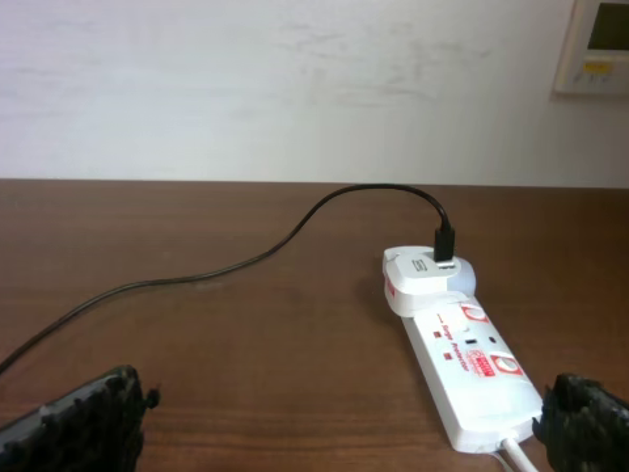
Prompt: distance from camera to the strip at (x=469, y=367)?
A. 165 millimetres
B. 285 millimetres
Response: B

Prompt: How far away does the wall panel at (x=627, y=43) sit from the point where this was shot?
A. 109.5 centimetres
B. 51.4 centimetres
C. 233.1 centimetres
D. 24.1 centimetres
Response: B

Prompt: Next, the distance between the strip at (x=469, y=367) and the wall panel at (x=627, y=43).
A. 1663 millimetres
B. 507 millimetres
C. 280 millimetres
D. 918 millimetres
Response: B

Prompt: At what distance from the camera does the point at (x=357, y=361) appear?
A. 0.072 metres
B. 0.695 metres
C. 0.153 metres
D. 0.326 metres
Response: D

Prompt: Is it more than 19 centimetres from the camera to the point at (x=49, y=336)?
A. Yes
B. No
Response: A

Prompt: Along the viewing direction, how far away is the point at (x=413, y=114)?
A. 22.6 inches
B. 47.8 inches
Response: A

